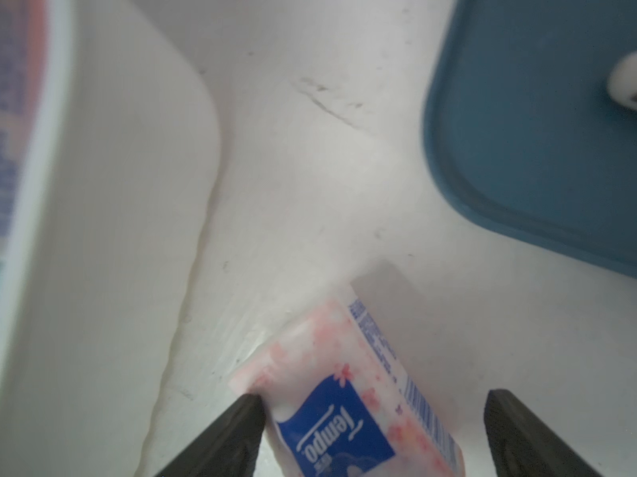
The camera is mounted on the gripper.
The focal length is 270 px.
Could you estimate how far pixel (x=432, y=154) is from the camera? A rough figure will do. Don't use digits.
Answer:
Four inches
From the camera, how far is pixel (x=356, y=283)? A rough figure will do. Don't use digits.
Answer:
Four inches
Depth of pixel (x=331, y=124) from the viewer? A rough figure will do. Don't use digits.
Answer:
Four inches
